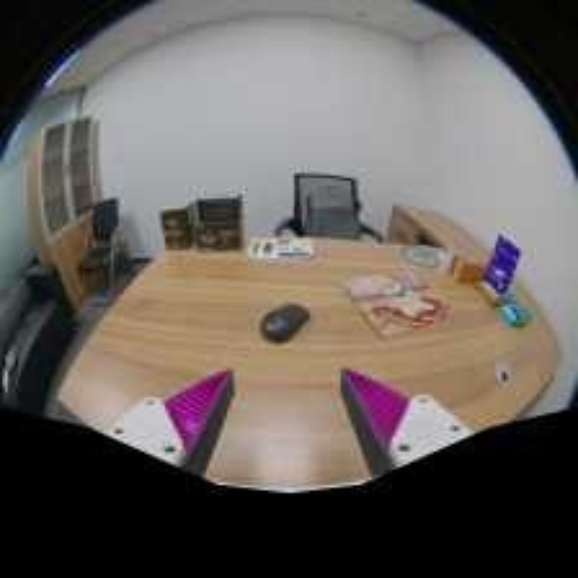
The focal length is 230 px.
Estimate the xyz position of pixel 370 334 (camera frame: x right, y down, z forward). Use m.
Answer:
(0.159, 0.091, 0.420)

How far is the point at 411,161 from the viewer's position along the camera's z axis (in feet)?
4.876

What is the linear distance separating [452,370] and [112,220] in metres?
2.260

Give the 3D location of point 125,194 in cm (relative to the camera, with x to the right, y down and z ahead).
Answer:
(-163.5, -92.7, 164.4)

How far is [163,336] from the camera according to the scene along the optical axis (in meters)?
0.386

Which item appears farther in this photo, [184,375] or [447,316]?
[447,316]

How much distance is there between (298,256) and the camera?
2.189 ft

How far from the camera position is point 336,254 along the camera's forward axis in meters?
0.691

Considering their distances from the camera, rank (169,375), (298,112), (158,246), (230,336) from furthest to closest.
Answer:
(158,246) > (298,112) > (230,336) > (169,375)

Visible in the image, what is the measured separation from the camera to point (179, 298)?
49.0 centimetres

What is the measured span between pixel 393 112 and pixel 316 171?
90.1cm

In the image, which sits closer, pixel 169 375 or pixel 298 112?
pixel 169 375

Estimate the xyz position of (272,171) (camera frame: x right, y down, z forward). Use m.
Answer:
(-0.136, -0.925, 1.628)

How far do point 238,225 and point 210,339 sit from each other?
0.377 metres

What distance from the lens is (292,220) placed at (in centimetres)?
138.0

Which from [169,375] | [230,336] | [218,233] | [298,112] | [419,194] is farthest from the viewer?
[419,194]

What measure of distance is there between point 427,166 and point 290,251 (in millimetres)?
1732

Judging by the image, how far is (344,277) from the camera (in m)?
0.586

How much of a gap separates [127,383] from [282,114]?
184.6 centimetres

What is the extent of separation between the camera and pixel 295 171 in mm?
1625

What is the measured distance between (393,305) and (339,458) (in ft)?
1.188

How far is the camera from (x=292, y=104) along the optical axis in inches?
50.98

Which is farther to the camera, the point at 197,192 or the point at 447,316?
the point at 197,192
